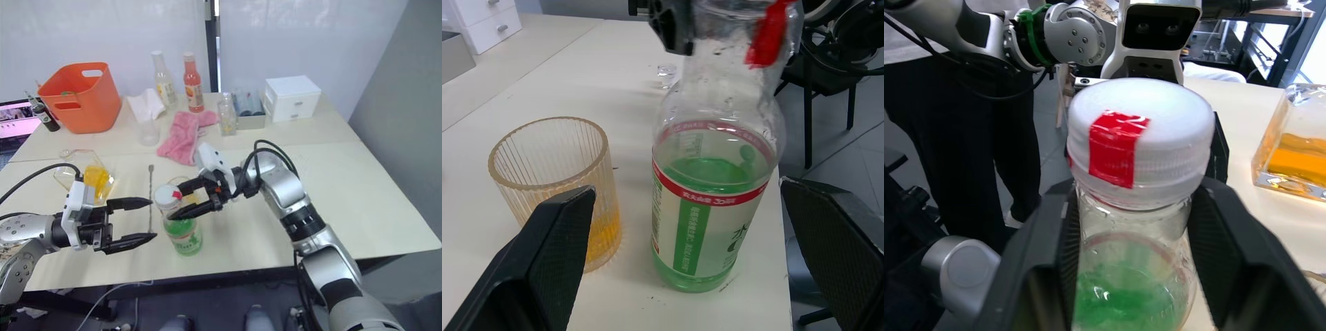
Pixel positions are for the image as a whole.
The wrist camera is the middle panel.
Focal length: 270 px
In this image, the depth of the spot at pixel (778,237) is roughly 223 millimeters.
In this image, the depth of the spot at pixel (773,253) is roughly 212 millimeters.
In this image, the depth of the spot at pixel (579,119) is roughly 187 millimeters.
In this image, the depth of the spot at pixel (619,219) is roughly 212 millimeters.
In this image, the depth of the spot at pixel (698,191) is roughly 121 millimeters.
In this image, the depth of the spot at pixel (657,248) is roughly 172 millimeters.
